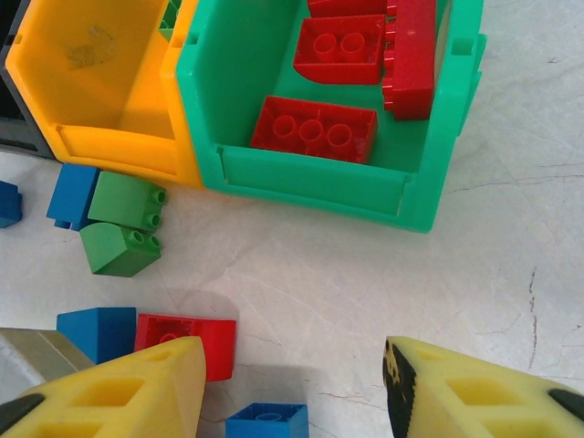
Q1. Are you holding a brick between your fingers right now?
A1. No, nothing is held

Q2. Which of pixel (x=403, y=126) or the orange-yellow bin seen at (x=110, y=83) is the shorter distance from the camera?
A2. pixel (x=403, y=126)

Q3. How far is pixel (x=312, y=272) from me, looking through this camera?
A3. 20.2 centimeters

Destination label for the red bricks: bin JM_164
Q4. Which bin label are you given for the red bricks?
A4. JM_164

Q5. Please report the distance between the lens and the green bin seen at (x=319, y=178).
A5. 16.8 centimeters

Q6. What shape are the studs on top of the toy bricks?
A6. The studs are round, like short hollow cylinders.

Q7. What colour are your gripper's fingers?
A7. Yellow, with black parts

